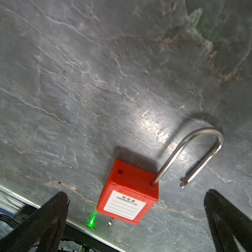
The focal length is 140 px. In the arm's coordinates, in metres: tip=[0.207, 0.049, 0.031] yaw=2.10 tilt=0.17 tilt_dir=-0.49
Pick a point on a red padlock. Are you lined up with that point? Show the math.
Red padlock: pixel (128, 199)
Spot straight below the gripper: (136, 187)
Offset right in the picture ≈ -0.006 m
Offset up in the picture ≈ -0.009 m
Picture right, in the arm's axes = (cos(yaw), sin(yaw)) = (cos(2.10), sin(2.10)) = (-0.505, 0.863)
Picture up, in the arm's axes = (-sin(yaw), cos(yaw)) = (-0.863, -0.505)
Move = offset right × picture right + offset up × picture up = -0.006 × (-0.505, 0.863) + (-0.009) × (-0.863, -0.505) = (0.011, -0.001) m
Goal = tip + move = (0.207, 0.049) + (0.011, -0.001) = (0.218, 0.048) m
Distance to move = √(0.011² + (-0.001)²) = 0.011 m
Lined up (within 0.02 m)? 0.011 < 0.02, so yes
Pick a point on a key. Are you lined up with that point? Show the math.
Key: pixel (110, 222)
Spot straight below the gripper: (136, 187)
Offset right in the picture ≈ -0.036 m
Offset up in the picture ≈ -0.105 m
Picture right, in the arm's axes = (cos(yaw), sin(yaw)) = (cos(2.10), sin(2.10)) = (-0.505, 0.863)
Picture up, in the arm's axes = (-sin(yaw), cos(yaw)) = (-0.863, -0.505)
Move = offset right × picture right + offset up × picture up = -0.036 × (-0.505, 0.863) + (-0.105) × (-0.863, -0.505) = (0.109, 0.022) m
Goal = tip + move = (0.207, 0.049) + (0.109, 0.022) = (0.316, 0.071) m
Distance to move = √(0.109² + 0.022²) = 0.111 m
Lined up (within 0.02 m)? 0.111 ≥ 0.02, so no
